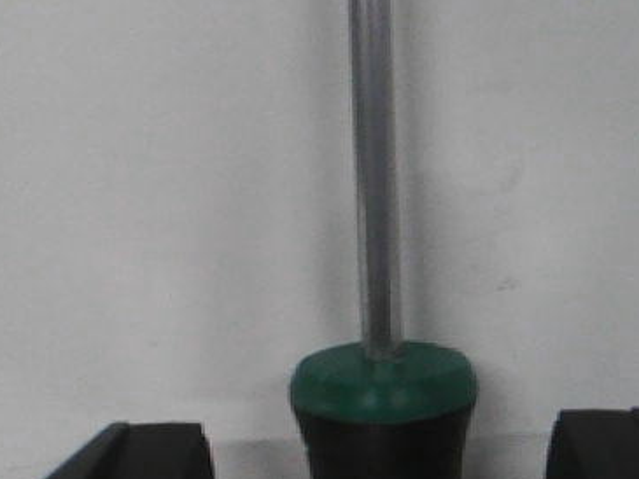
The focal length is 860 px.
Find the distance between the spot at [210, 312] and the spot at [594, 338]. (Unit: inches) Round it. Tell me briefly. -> The segment joining the spot at [210, 312] and the spot at [594, 338] has a length of 2in.
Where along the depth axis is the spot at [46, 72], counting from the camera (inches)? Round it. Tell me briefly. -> The estimated depth of the spot at [46, 72] from the camera is 6in.
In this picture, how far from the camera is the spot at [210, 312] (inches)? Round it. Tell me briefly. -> From the lens, the spot at [210, 312] is about 5in away.
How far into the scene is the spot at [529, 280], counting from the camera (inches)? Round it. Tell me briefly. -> The distance between the lens and the spot at [529, 280] is 5in.
